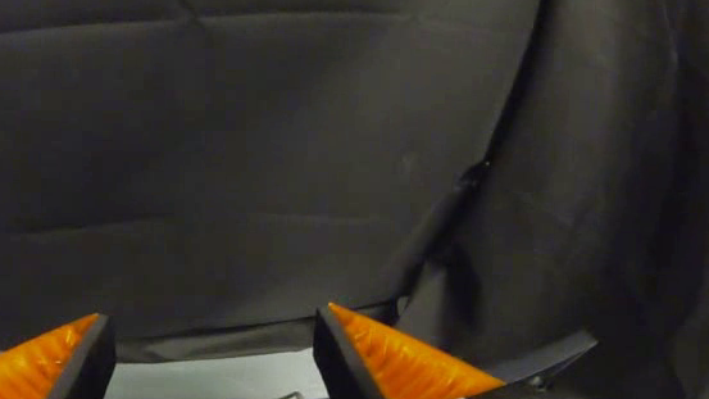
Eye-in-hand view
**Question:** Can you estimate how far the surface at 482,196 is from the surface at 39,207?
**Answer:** 0.777 m

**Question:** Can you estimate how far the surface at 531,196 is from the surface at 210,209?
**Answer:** 0.553 m

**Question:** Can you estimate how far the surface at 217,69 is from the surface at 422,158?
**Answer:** 0.393 m

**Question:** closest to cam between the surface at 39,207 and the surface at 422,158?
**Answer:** The surface at 39,207

